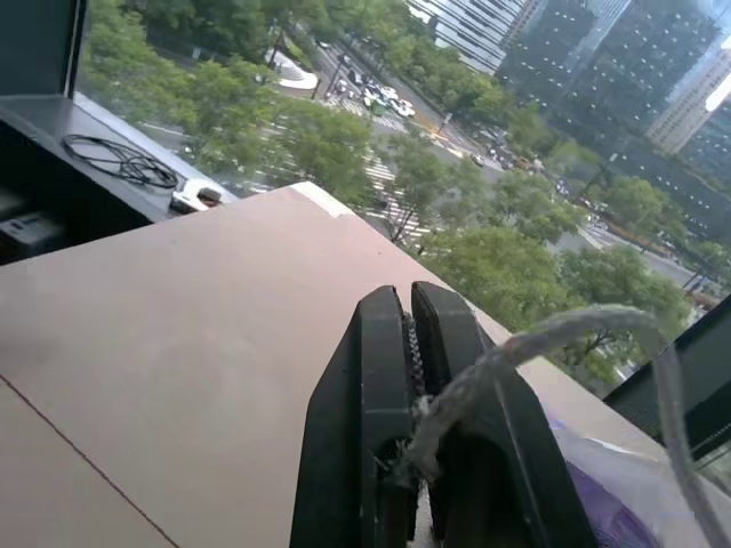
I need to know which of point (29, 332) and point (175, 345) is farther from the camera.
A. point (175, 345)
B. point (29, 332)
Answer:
A
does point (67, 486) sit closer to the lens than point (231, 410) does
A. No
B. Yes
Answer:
B
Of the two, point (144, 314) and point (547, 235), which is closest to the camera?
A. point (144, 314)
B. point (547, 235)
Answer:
A
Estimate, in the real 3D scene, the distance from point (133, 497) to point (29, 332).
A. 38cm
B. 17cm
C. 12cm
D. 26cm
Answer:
C
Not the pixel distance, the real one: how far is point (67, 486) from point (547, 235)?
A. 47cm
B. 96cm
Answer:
B
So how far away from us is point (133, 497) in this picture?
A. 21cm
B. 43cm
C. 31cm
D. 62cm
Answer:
A
